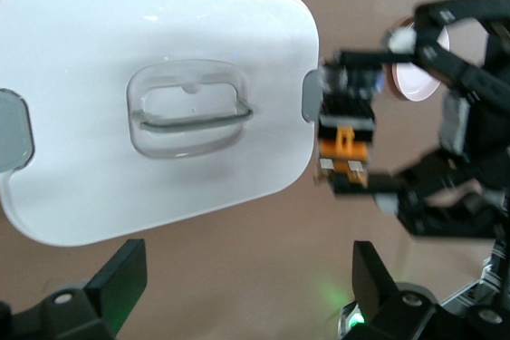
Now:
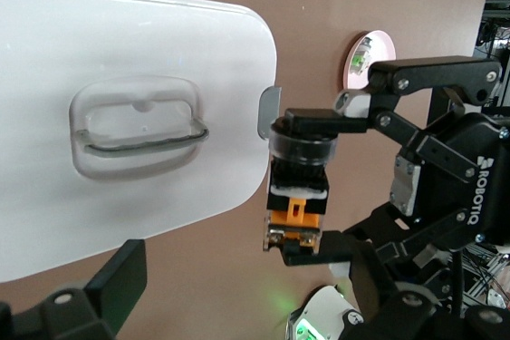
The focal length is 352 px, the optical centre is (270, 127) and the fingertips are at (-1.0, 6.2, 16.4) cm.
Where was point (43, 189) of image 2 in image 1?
[105, 164]
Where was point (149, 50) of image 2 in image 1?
[197, 35]
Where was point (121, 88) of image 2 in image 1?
[172, 71]
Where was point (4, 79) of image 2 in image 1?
[71, 63]
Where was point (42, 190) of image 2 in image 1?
[103, 164]
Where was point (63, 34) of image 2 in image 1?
[121, 22]
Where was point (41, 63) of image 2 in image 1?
[102, 48]
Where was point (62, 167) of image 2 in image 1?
[121, 143]
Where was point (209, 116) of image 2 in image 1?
[253, 98]
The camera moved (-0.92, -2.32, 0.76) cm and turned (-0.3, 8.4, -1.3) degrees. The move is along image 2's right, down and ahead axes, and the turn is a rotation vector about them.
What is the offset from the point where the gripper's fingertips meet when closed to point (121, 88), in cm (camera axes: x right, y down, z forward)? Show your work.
Match in image 1: (172, 71)
Lens distortion: small
With the camera's turn undone = (172, 71) rotated by (0.3, -8.4, 1.3) degrees = (115, 63)
Disparity in y = 63 − 88 = -25 px
Pixels from centre = 63 − 127 = -64 px
Depth = (focal length × move down − pixels from centre × move ahead) / disparity = (352 × (-2.32) − (-64) × 0.76) / (-25) = (-816.64 − (-48.64)) / (-25) = -768 / (-25) = 30.7 cm
Right of the camera = (x − centre x) × depth / focal length = (121 − 270) × 30.7 / 352 = -13.0 cm
Down from the camera = (y − centre y) × depth / focal length = (88 − 127) × 30.7 / 352 = -3.4 cm
From the fingertips = (right, down, depth) − fingertips = (-13.0, -3.4, 30.7) − (-1.0, 6.2, 16.4) = (-12.0, -9.6, 14.3) cm
Is that point where the fingertips would close? no
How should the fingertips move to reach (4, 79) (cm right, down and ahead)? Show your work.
Match in image 1: (71, 63)
Lens distortion: small
With the camera's turn undone = (71, 63) rotated by (0.3, -8.4, 1.3) degrees = (-2, 49)
Disparity in y = 49 − 79 = -30 px
Pixels from centre = 49 − 127 = -78 px
Depth = (focal length × move down − pixels from centre × move ahead) / disparity = (352 × (-2.32) − (-78) × 0.76) / (-30) = (-816.64 − (-59.28)) / (-30) = -757.36 / (-30) = 25.2 cm
Right of the camera ≈ -19.2 cm
Down from the camera ≈ -3.5 cm
From the fingertips = (right, down, depth) − fingertips = (-19.2, -3.5, 25.2) − (-1.0, 6.2, 16.4) = (-18.2, -9.7, 8.8) cm
Is that point where the fingertips would close? no
